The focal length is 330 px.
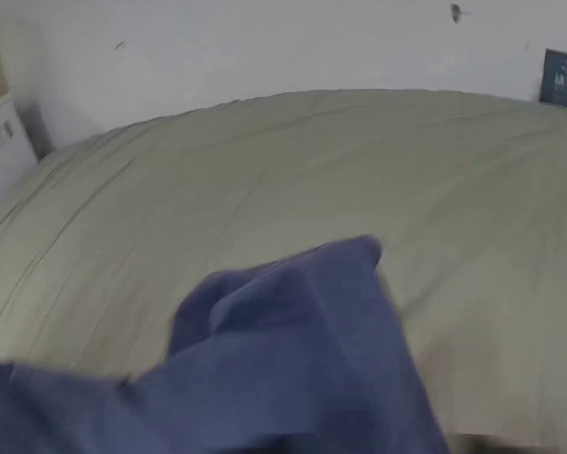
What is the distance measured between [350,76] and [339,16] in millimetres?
157

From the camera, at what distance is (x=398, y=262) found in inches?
8.83

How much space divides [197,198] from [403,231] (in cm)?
24.5

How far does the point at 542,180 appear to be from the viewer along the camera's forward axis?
271mm

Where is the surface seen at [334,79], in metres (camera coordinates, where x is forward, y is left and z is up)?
(0.799, -0.107, 0.379)

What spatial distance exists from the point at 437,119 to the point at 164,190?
1.335 ft

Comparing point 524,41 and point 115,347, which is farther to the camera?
point 524,41

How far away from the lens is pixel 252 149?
1.582 ft

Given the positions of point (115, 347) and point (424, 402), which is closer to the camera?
point (424, 402)

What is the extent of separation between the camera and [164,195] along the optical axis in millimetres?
429

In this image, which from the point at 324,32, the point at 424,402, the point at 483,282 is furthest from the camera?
the point at 324,32

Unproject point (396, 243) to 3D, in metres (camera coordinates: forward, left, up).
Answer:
(0.241, -0.085, -0.011)

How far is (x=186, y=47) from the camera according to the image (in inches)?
34.87

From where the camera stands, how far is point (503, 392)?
0.420 ft

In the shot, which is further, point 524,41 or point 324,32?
point 324,32

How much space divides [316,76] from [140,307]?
732 millimetres

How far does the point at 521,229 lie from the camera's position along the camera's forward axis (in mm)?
220

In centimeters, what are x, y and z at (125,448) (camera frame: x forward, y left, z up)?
(18.8, 12.5, -14.3)

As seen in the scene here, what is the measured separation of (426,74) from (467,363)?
0.75m

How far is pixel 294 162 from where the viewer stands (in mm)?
407

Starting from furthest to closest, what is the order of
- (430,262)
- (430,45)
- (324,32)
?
(324,32), (430,45), (430,262)

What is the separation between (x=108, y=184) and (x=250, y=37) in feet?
1.73

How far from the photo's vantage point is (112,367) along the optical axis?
0.724 ft
